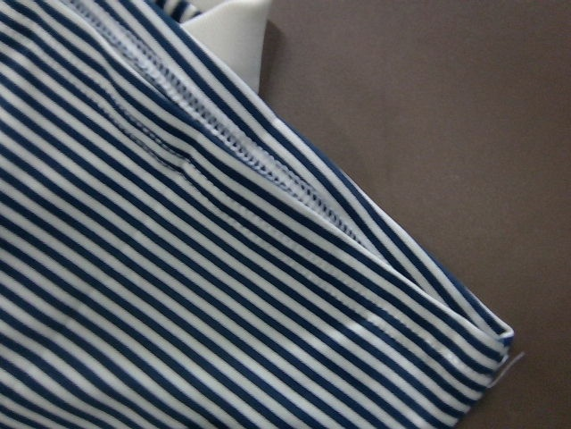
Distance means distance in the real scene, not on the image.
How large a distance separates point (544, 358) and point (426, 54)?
0.117 meters

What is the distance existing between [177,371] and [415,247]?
0.299ft

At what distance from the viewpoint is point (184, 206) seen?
5.68 inches

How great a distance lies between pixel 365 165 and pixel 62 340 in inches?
4.76

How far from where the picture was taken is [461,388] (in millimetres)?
140

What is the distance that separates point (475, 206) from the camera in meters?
0.149

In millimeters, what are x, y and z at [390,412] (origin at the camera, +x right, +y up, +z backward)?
(35, -67, -138)

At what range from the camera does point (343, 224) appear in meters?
0.143

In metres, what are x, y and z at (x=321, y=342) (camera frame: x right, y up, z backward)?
(0.012, -0.044, -0.140)

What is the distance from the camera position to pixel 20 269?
14.0 cm

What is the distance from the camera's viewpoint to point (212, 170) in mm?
142

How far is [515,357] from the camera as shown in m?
0.146

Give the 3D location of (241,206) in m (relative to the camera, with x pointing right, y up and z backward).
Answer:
(-0.016, 0.002, -0.143)

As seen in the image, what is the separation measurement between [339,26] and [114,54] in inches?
3.17

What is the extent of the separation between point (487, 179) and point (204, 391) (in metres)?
0.124

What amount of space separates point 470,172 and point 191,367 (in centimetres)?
11.9

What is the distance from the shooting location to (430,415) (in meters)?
0.138

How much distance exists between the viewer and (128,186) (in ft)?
0.471
